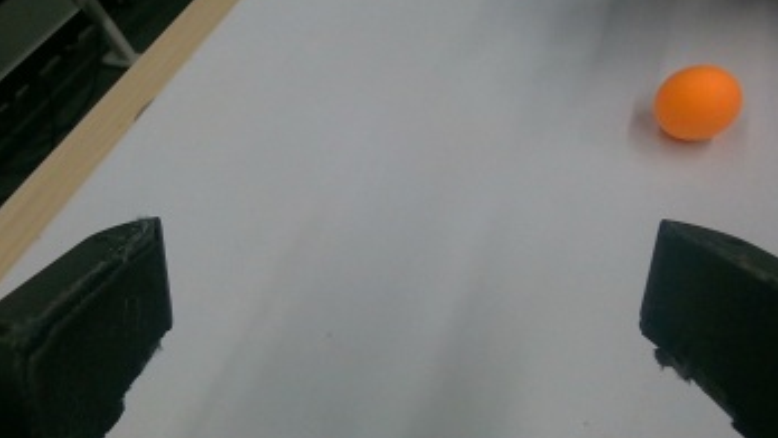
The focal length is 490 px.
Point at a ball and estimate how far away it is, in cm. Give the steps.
Location: (698, 103)
Edges: (697, 65), (697, 141)
Size in pixels = 141 − 65 = 76 px
True size ≈ 4.0 cm
Depth = focal length × true size / size in pixels = 490 × 4.0 / 76 = 25.8 cm
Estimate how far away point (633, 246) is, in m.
0.24
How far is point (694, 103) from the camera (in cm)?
25.0
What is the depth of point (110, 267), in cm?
6.8
